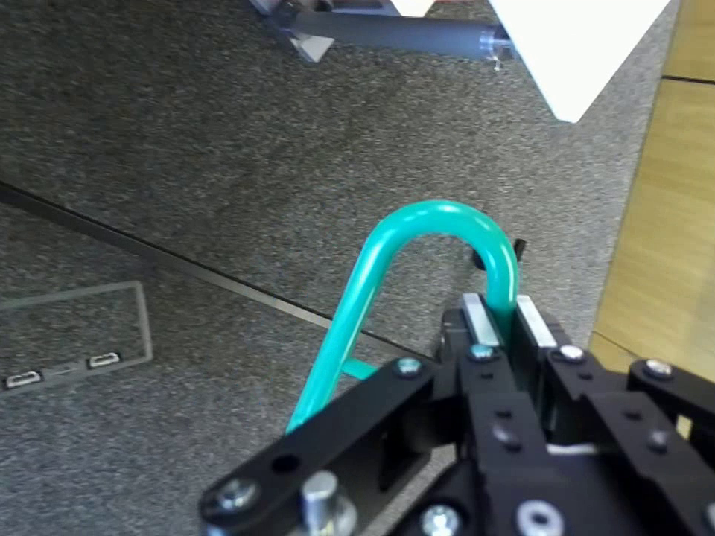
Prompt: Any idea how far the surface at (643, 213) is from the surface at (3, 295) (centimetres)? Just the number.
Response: 219.3

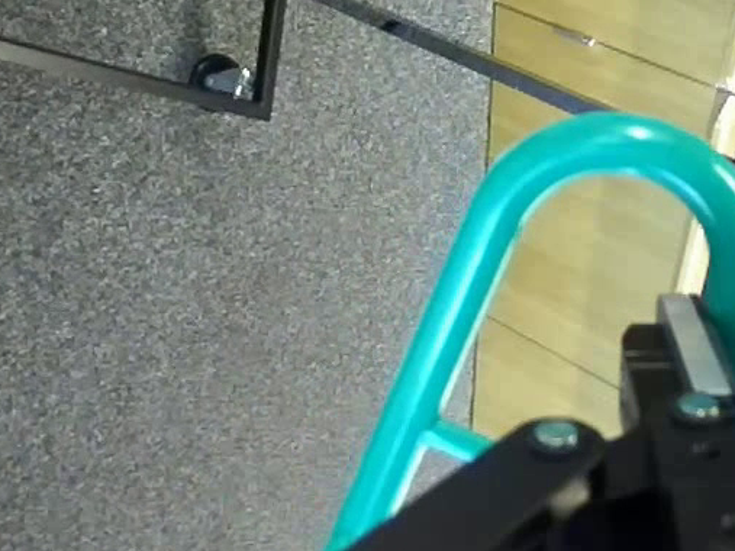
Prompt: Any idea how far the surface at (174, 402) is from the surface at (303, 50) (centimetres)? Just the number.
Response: 75.5

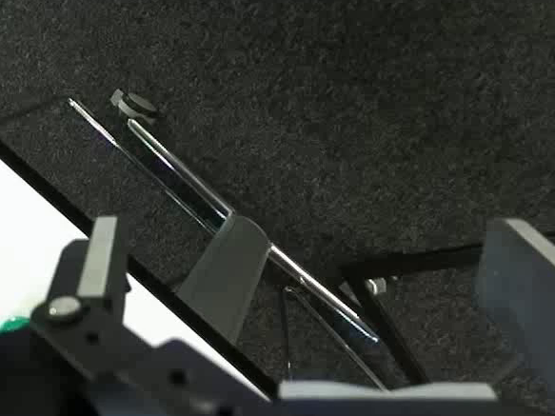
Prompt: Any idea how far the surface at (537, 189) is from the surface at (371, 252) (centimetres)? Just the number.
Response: 29.4

